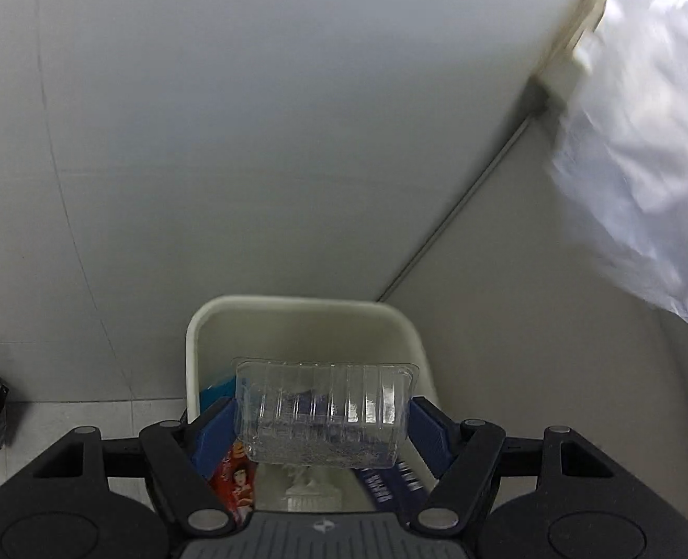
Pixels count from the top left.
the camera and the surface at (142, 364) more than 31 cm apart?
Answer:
yes
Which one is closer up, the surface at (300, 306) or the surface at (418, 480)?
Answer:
surface at (418, 480)
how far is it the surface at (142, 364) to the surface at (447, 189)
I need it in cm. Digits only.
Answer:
46.1
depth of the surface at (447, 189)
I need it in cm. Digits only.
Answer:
32.6
